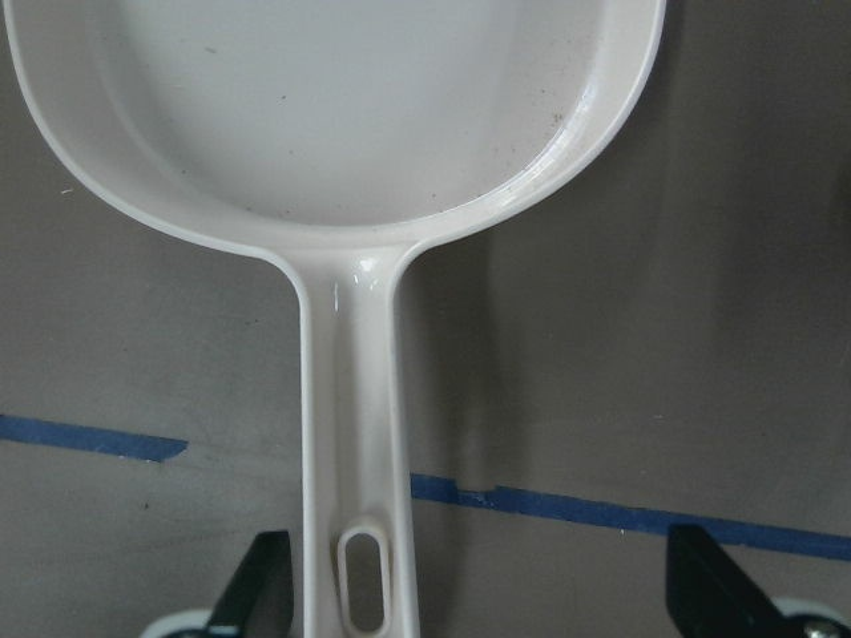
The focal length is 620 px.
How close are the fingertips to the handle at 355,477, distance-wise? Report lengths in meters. 0.039
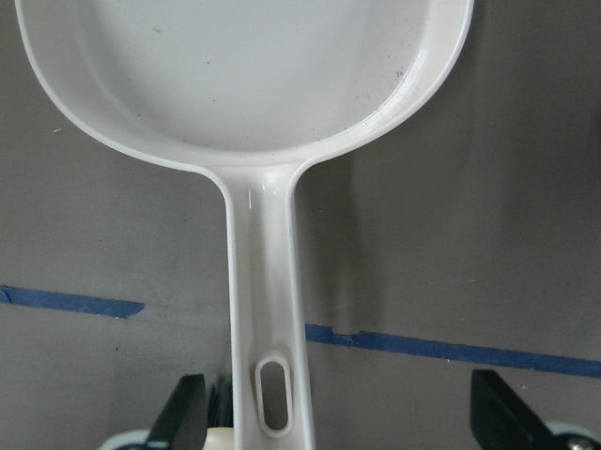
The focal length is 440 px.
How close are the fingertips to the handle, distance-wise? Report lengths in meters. 0.038
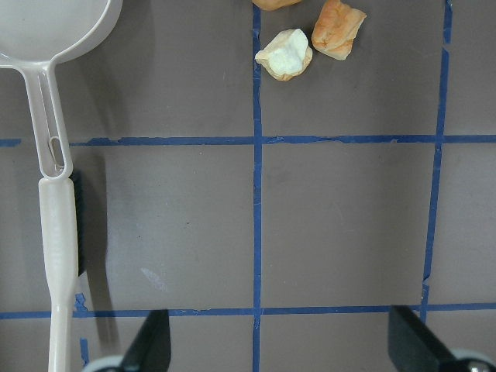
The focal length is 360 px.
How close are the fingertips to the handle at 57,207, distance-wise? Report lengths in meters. 0.353
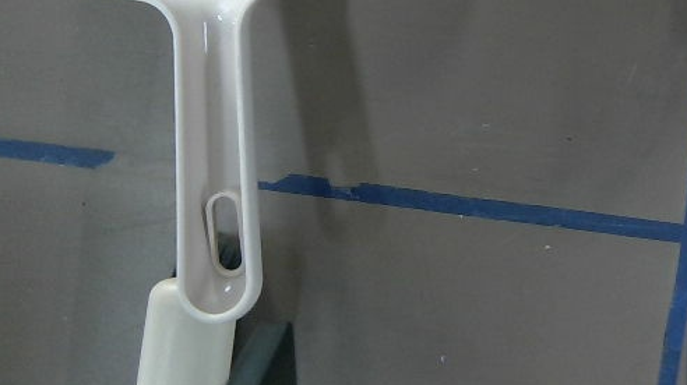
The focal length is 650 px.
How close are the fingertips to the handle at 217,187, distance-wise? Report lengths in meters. 0.145
